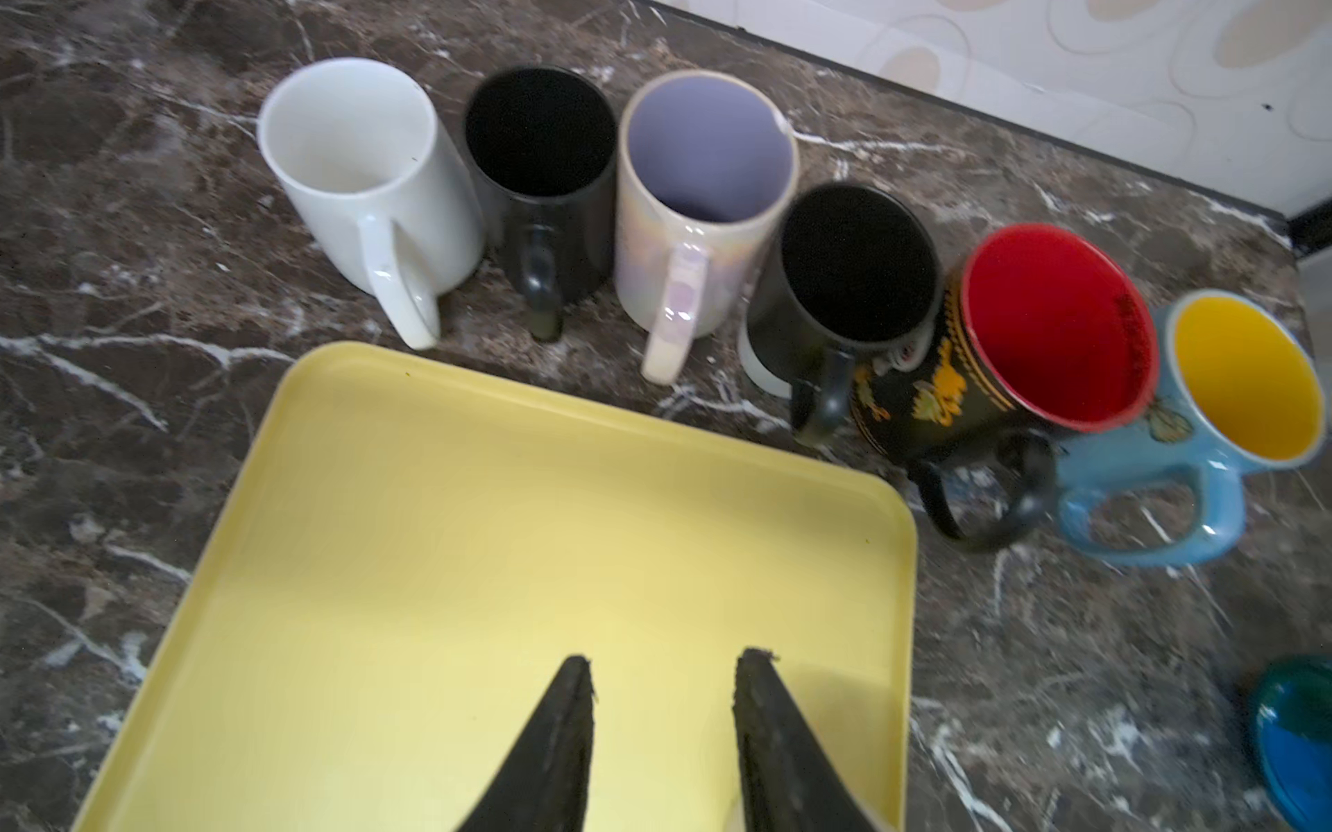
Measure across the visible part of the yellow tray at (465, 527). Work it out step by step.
True size ≈ 39.1 cm
Edge pixels: (190, 587), (914, 587)
Size in pixels = 914 − 190 = 724 px
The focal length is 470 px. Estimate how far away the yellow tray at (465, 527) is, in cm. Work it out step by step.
Depth = focal length × true size ÷ size in pixels = 470 × 39.1 ÷ 724 = 25.4 cm
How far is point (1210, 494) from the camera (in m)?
0.220
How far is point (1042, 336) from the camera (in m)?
0.275
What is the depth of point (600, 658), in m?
0.255
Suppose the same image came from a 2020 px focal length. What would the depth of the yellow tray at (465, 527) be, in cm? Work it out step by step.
Depth = focal length × true size ÷ size in pixels = 2020 × 39.1 ÷ 724 = 109.1 cm
